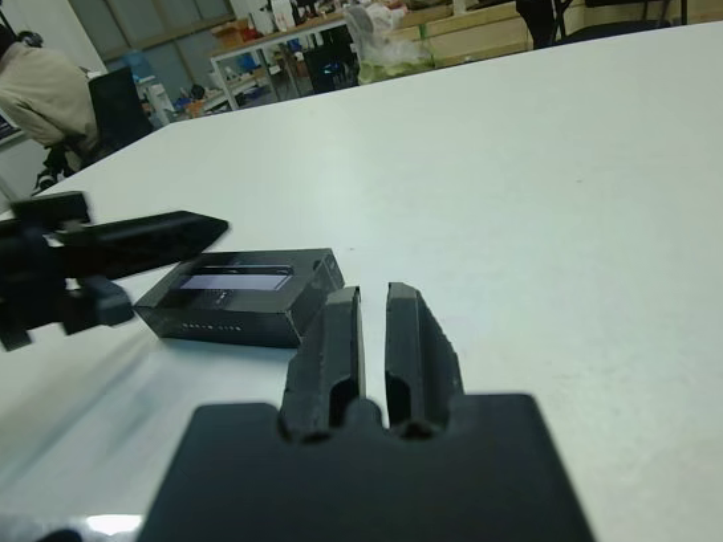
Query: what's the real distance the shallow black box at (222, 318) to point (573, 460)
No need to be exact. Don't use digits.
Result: seventeen centimetres
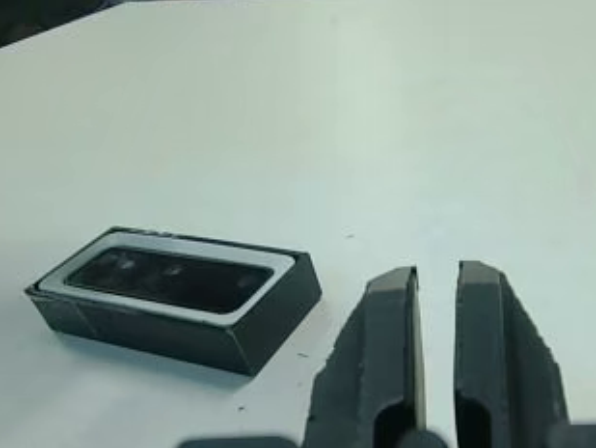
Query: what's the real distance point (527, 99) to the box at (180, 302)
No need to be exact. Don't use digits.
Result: twenty-six centimetres
